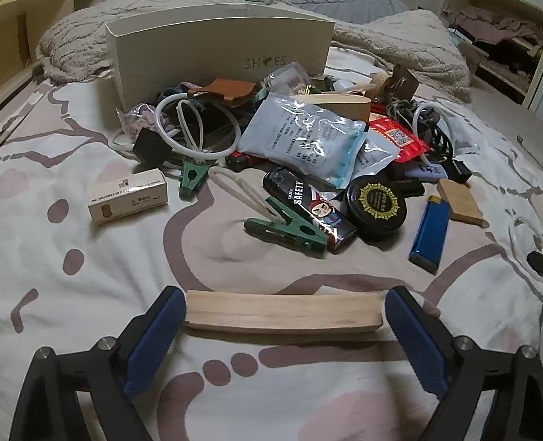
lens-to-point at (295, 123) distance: 20.7 cm
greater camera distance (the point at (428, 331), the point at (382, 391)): the point at (382, 391)
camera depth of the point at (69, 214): 14.9 cm
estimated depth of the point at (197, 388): 9.1 cm
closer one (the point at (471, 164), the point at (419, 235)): the point at (419, 235)
